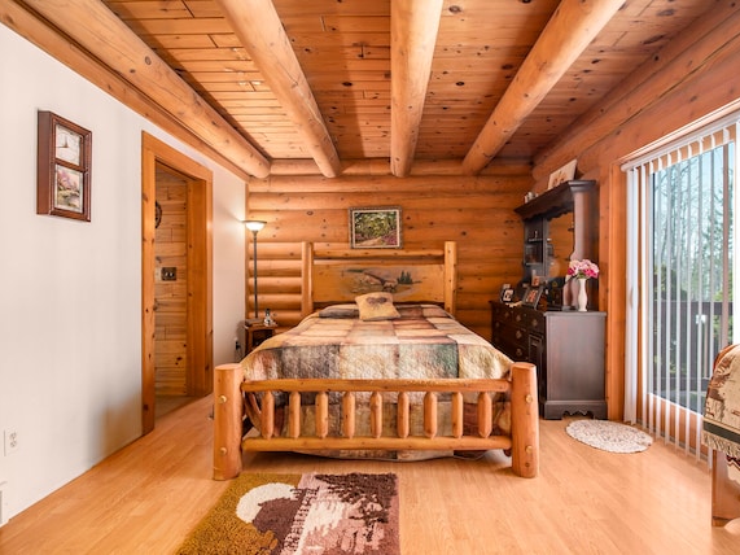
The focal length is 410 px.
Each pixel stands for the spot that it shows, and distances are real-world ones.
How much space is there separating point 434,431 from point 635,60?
258 cm

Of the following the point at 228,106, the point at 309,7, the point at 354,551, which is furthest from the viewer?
the point at 228,106

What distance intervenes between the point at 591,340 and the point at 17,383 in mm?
3565

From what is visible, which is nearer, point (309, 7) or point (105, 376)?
point (309, 7)

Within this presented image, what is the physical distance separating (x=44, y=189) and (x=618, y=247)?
364 centimetres

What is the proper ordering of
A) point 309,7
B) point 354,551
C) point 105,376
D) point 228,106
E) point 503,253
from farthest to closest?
point 503,253, point 228,106, point 105,376, point 309,7, point 354,551

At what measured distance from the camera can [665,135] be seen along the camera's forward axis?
8.04 feet

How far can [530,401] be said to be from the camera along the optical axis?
2157 mm

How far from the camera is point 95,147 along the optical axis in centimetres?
248

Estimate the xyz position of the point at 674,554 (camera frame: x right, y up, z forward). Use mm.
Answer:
(1190, -1080, 1569)

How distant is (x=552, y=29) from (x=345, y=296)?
3103 mm

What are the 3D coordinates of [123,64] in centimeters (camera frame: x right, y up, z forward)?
(-139, 120, 236)

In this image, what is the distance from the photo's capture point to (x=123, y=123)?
2.71 metres

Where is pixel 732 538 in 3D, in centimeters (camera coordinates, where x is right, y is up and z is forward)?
(149, -107, 164)

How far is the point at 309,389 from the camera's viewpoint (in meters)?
2.28

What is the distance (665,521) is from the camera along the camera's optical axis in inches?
70.1

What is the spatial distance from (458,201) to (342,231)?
1.39 m

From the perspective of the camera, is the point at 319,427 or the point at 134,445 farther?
the point at 134,445

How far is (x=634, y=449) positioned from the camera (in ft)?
8.23

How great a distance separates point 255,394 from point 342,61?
2091 millimetres

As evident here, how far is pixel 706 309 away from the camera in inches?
90.0

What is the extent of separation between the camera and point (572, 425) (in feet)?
9.67
